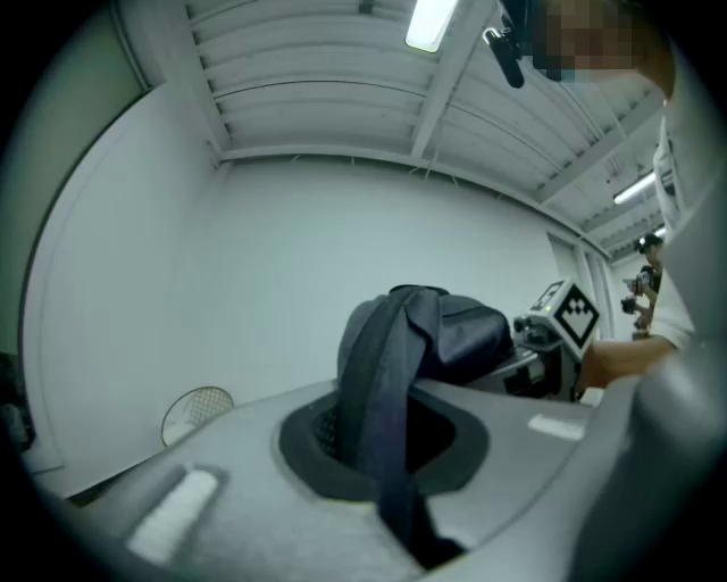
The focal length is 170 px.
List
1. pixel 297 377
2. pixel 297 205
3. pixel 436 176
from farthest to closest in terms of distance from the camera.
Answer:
pixel 436 176, pixel 297 205, pixel 297 377

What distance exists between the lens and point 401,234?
1.43m

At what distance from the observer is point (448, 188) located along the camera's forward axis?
5.551 feet

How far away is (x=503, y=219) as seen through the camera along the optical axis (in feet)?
5.67

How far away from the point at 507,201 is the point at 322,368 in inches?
116.54

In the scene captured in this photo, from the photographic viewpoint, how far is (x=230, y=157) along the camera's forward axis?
1322 millimetres

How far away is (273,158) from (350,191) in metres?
1.02

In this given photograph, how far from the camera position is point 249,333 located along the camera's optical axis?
1.05 meters

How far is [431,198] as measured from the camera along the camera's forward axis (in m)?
1.60

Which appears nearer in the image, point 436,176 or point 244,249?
point 244,249

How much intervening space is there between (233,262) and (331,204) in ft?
3.14

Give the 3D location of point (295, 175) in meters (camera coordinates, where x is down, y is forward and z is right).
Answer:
(-1.129, 1.450, -0.715)

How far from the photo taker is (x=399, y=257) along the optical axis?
1371 millimetres

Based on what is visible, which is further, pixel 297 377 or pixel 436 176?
pixel 436 176

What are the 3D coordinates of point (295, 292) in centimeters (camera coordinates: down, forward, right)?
(2.6, 117.8, -51.7)

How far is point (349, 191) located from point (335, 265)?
0.77 m

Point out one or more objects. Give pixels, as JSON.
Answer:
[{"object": "black strap", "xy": [381, 398]}]

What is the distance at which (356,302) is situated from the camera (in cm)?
122.3
